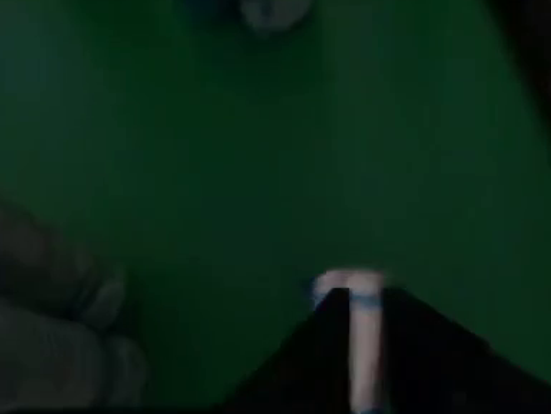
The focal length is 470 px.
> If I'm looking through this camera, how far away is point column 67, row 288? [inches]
9.9
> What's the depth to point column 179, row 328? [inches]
11.0
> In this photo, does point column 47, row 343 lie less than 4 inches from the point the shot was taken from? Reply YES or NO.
NO
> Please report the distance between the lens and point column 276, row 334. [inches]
10.3
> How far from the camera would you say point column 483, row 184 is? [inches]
10.7
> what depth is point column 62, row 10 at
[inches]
17.5
